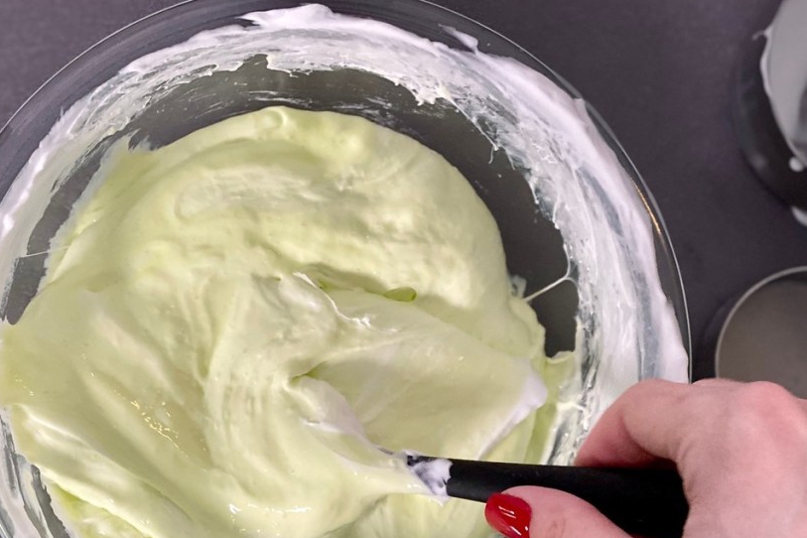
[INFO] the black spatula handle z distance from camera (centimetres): 29.5
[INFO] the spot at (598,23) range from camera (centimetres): 41.8
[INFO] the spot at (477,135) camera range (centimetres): 39.4
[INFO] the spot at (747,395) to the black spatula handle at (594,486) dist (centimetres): 5.1
